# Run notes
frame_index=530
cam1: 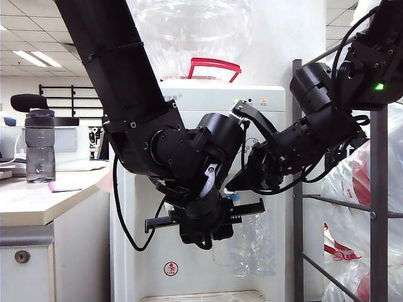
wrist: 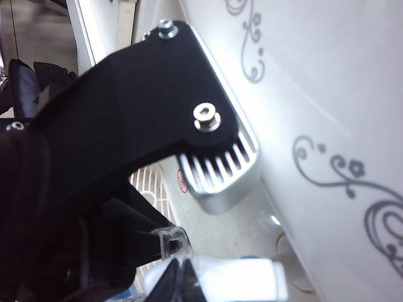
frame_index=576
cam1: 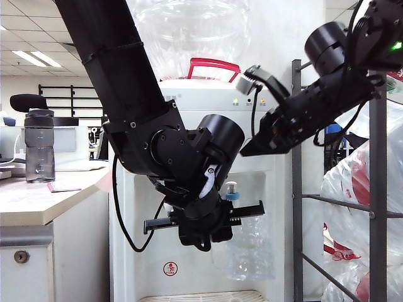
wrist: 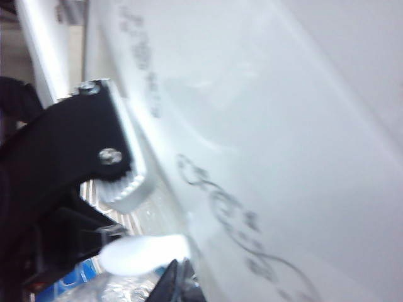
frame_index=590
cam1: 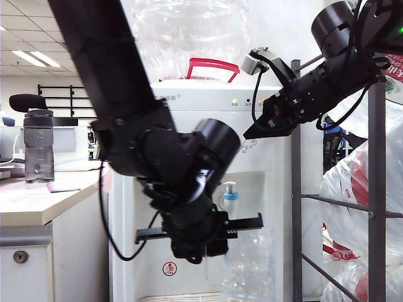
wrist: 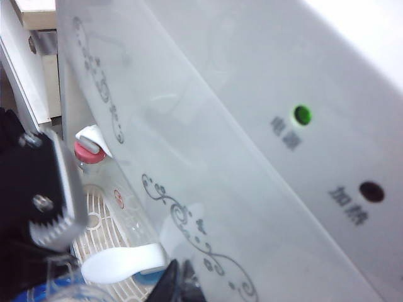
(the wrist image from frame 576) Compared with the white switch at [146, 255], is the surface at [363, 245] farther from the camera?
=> No
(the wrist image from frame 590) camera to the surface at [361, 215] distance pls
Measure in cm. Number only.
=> 6.9
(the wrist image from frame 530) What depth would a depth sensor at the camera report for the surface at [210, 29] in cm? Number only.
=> 12.6
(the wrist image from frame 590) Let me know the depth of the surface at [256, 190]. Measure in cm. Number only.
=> 9.4
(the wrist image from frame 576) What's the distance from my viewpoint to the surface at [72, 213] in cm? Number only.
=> 18.8
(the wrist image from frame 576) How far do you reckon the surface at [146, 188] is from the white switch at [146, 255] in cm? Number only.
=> 4.0
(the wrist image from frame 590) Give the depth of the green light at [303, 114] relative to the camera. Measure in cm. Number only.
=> 7.2
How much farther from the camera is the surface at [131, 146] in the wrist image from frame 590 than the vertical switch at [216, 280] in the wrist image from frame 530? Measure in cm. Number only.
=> 6.5
